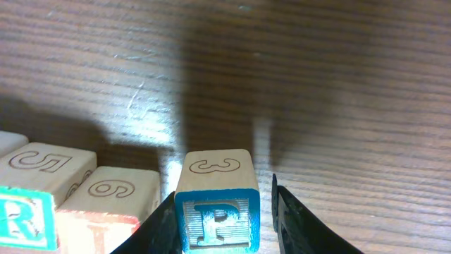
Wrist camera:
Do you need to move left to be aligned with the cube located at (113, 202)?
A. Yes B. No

A

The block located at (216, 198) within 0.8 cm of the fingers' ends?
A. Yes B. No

B

